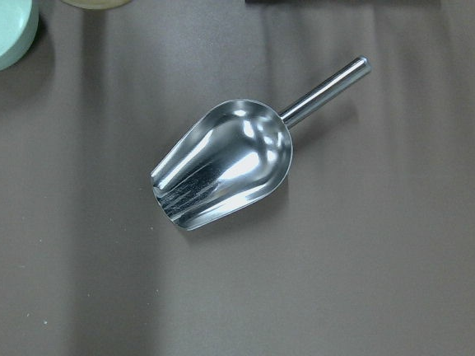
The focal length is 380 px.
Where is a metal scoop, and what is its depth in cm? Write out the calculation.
Pixel: (232, 158)
Edges: (234, 100), (290, 164)
Size in the image = √((290 − 234)² + (164 − 100)²) = 85 px
Physical size ≈ 8.0 cm
Distance from the camera = focal length × physical size ÷ size in the image = 380 × 8.0 ÷ 85 = 35.8 cm
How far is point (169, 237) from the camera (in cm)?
38.7
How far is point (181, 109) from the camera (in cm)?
39.7
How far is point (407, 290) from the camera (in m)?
0.380
